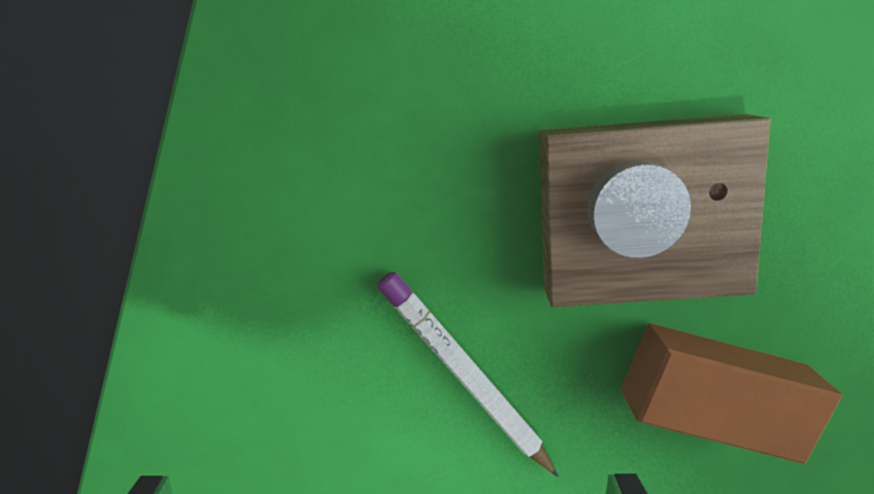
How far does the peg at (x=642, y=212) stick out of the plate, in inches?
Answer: ~0.4 inches
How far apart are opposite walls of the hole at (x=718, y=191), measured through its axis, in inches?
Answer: ~0.2 inches
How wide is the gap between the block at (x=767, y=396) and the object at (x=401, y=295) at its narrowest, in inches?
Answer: ~1.4 inches
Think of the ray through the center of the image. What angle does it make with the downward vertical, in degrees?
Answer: ~17°
